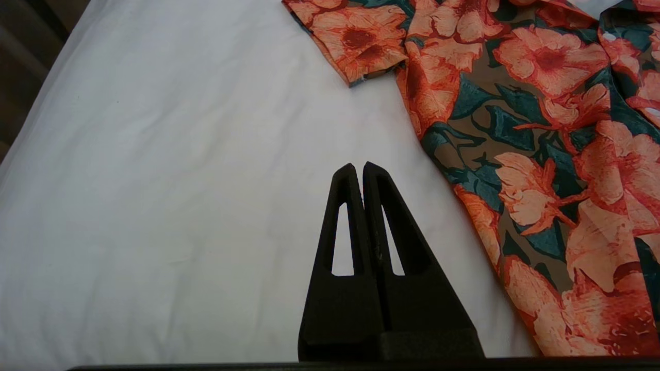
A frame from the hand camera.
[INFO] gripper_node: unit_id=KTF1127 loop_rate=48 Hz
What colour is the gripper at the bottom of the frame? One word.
Black
Need the closer of the point at (x=105, y=49) and the point at (x=370, y=149) to the camera.
point at (x=370, y=149)
For this image, is the camera closer to the point at (x=25, y=251) or not, when compared with the point at (x=105, y=131)?
yes
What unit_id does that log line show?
KTF1127
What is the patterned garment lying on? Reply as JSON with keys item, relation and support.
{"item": "floral garment", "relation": "on", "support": "white cloth surface"}
Does the point at (x=16, y=102) or the shirt at (x=541, y=129) sit farther from the camera?
point at (x=16, y=102)
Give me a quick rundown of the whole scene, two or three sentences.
A wrist or gripper camera looks down at a white, slightly wrinkled cloth surface. A floral garment in orange, teal and brown lies along the right side, with one short sleeve reaching toward the top middle. Dark gripper fingers, nearly closed, point up from the bottom edge, and the top-left corner is dark.
